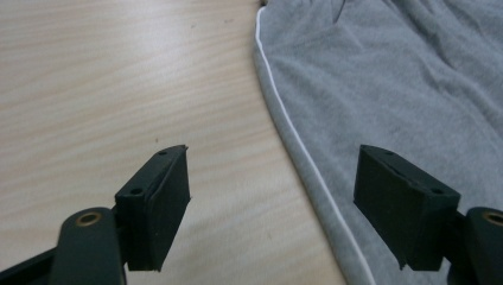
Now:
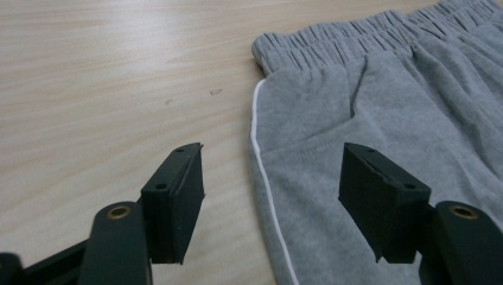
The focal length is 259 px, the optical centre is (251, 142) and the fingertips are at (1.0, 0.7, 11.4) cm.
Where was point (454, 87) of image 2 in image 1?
[420, 8]
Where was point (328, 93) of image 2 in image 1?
[314, 11]
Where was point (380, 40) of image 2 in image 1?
out of view
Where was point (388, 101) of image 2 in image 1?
[365, 21]
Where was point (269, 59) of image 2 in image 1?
out of view
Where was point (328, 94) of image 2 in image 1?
[314, 12]
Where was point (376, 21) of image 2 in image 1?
out of view
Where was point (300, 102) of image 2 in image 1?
[293, 19]
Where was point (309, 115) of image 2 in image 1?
[300, 26]
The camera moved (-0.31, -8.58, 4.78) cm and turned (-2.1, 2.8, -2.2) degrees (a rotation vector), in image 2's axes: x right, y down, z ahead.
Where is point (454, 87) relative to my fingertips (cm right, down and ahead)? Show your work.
Match in image 1: (420, 8)
Lens distortion: small
With the camera's turn undone = (420, 8) rotated by (2.1, -2.8, 2.2) degrees = (411, 6)
Shift in y = 6 − 87 = -81 px
Pixels from centre = 6 − 142 = -136 px
Depth = (focal length × move down − pixels from centre × move ahead) / shift = (259 × (-8.58) − (-136) × 4.78) / (-81) = (-2222.22 − (-650.08)) / (-81) = -1572.14 / (-81) = 19.4 cm
Right of the camera ≈ 15.4 cm
Down from the camera ≈ -4.2 cm
From the fingertips = (right, down, depth) − fingertips = (15.4, -4.2, 19.4) − (1.0, 0.7, 11.4) = (14.4, -4.9, 8.0) cm
Between the fingers? no
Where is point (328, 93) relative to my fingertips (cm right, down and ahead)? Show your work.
Match in image 1: (314, 11)
Lens distortion: small
With the camera's turn undone = (314, 11) rotated by (2.1, -2.8, 2.2) degrees = (307, 3)
Shift in y = 3 − 93 = -90 px
Pixels from centre = 3 − 142 = -139 px
Depth = (focal length × move down − pixels from centre × move ahead) / shift = (259 × (-8.58) − (-139) × 4.78) / (-90) = (-2222.22 − (-664.42)) / (-90) = -1557.8 / (-90) = 17.3 cm
Right of the camera = (x − centre x) × depth / focal length = (328 − 251) × 17.3 / 259 = 5.1 cm
Down from the camera = (y − centre y) × depth / focal length = (93 − 142) × 17.3 / 259 = -3.3 cm
From the fingertips = (right, down, depth) − fingertips = (5.1, -3.3, 17.3) − (1.0, 0.7, 11.4) = (4.1, -4.0, 5.9) cm
Between the fingers? no
